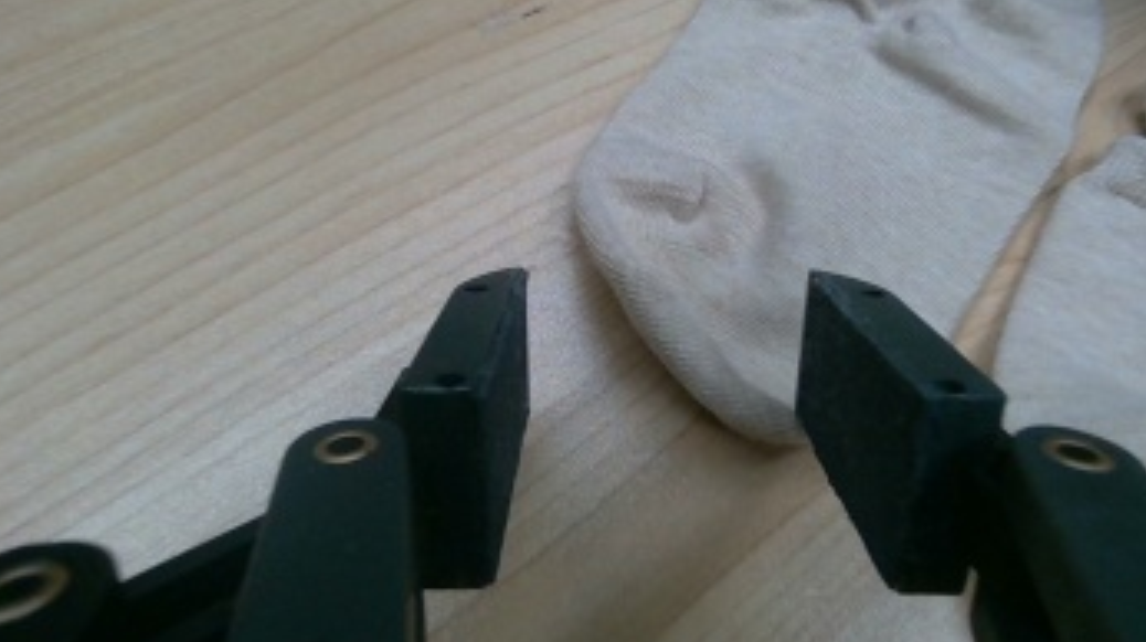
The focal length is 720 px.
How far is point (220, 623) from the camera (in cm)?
6.2
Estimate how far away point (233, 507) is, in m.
0.107
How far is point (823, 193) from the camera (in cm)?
12.7
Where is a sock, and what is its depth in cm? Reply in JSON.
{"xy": [836, 137], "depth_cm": 14.1}
